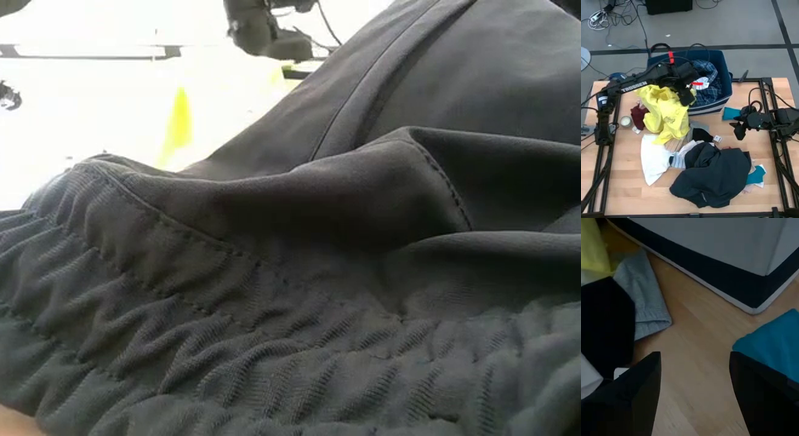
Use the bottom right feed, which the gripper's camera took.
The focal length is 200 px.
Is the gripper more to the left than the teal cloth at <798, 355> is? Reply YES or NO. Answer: YES.
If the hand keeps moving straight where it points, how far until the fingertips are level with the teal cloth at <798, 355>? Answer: 7.9 centimeters.
